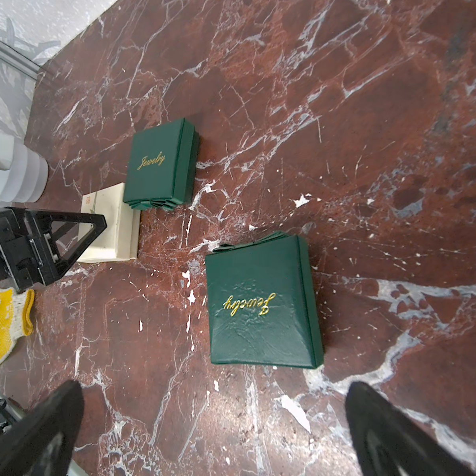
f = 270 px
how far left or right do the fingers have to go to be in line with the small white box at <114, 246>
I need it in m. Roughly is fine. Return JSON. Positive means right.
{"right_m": -0.12}

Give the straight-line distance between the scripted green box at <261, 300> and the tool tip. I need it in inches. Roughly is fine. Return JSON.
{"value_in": 4}

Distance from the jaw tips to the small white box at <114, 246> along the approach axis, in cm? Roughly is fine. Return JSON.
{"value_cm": 22}

